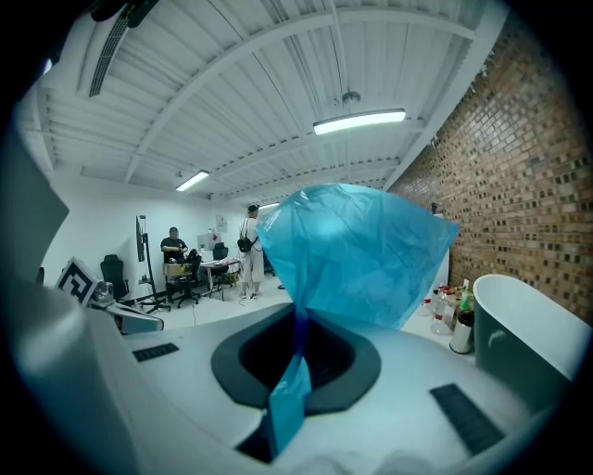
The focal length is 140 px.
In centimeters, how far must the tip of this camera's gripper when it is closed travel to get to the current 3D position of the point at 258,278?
269.5

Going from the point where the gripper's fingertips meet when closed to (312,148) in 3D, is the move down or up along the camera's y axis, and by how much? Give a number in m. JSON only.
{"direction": "up", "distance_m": 1.775}

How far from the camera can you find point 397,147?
2.313m

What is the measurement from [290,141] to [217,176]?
1864 mm

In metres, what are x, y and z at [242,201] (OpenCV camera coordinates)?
(-2.221, -1.349, 5.262)

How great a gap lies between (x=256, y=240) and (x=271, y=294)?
1.168m

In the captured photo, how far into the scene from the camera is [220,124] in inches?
61.83

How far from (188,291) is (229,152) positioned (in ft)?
9.543

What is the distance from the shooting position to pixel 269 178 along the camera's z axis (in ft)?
12.198

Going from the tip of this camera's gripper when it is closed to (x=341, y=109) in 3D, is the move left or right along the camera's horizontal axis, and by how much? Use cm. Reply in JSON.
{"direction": "right", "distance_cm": 61.0}

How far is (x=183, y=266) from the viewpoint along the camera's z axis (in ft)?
7.478

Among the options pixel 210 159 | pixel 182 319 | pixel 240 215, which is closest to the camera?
pixel 182 319

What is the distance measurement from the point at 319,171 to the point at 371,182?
84.43 inches

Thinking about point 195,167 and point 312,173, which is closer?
point 195,167

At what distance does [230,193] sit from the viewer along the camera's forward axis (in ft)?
14.515

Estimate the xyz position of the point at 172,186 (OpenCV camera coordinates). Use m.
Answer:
(-3.470, -1.350, 2.982)

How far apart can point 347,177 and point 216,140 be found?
3.531 metres

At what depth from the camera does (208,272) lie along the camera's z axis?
2905mm

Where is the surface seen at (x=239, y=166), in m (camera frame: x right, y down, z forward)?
(-1.200, -1.417, 2.571)

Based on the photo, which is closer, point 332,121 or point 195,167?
point 332,121

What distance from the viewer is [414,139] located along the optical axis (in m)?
1.855

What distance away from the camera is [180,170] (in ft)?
7.813

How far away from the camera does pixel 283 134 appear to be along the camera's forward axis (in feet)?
6.640

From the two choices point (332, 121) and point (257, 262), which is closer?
point (332, 121)

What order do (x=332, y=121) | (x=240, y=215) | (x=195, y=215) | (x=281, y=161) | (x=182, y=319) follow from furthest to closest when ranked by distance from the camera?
(x=240, y=215), (x=195, y=215), (x=281, y=161), (x=182, y=319), (x=332, y=121)

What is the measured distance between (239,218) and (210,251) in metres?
2.242

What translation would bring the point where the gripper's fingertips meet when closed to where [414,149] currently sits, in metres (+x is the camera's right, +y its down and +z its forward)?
(2.156, -1.636, 1.776)
